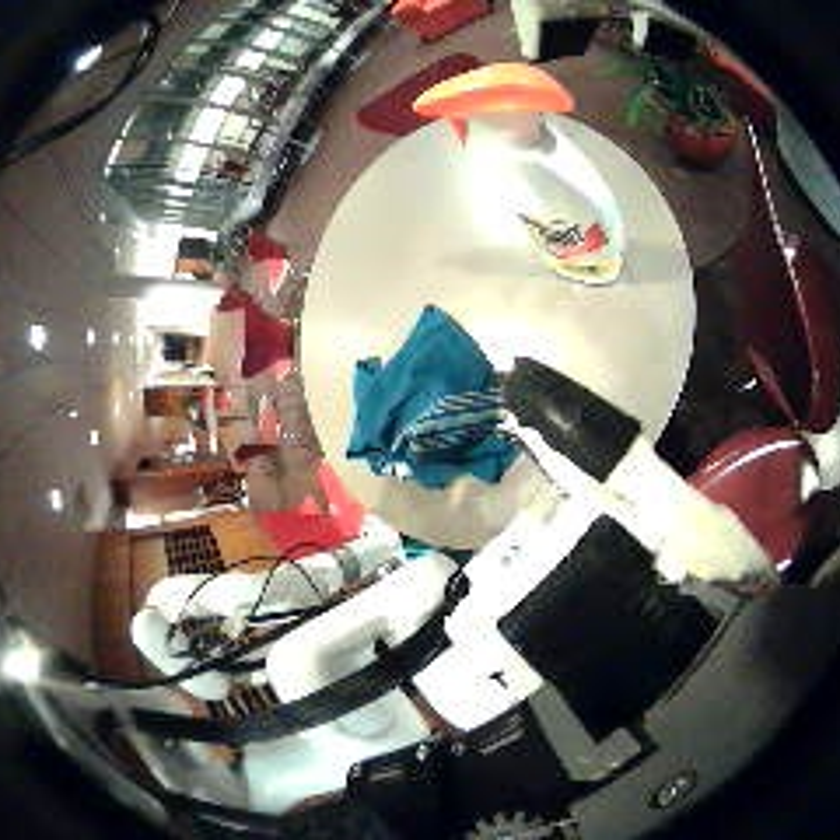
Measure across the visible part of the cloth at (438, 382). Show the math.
Real size ≈ 28.8 cm
Edges: (429, 485), (444, 317)
Size in pixels = √((444 − 429)² + (485 − 317)²) = 169 px
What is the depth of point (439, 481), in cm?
43.5
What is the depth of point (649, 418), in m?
0.241
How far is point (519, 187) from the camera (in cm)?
16.8
